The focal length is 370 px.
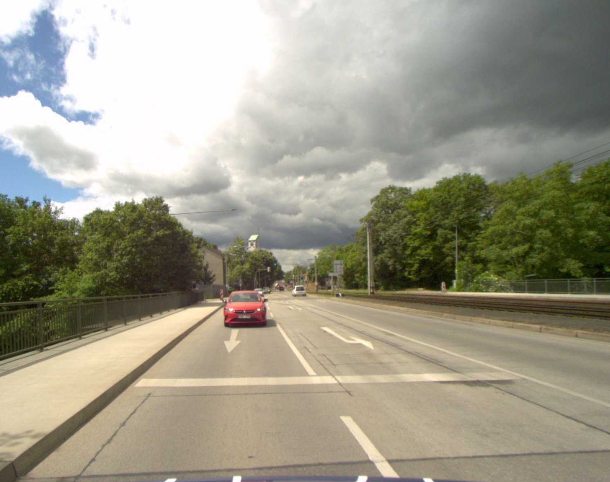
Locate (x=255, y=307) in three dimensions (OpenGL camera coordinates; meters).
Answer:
(-2.12, -2.78, -15.10)

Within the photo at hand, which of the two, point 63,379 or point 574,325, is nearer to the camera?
point 63,379

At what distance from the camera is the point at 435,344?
10.9 m

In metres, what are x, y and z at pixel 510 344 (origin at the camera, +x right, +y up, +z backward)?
(5.32, -2.81, -10.76)

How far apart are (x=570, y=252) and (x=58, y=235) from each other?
48.3 meters

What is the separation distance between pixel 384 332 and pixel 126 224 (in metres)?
23.3

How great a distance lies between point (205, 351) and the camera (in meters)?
9.29

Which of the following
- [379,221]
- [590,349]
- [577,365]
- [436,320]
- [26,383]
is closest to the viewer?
[26,383]

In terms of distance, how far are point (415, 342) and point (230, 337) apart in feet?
18.7

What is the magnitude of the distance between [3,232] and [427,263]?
58.2 metres

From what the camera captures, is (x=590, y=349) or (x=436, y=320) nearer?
(x=590, y=349)

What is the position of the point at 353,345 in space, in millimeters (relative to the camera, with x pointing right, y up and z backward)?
(1298, -2980, -10639)

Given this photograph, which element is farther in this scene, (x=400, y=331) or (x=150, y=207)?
(x=150, y=207)

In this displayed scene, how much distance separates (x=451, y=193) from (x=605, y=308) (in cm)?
4364

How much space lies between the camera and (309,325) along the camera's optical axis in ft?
52.4

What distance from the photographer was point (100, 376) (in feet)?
19.5

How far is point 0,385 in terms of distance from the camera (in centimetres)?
521

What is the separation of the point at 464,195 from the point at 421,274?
1260 centimetres

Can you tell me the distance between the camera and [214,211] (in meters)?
41.8

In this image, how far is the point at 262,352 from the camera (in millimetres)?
9733

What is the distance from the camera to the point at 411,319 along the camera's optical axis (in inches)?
710

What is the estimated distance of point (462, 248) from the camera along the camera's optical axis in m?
59.6

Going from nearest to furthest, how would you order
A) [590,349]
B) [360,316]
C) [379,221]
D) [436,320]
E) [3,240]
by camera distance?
[590,349], [436,320], [360,316], [3,240], [379,221]
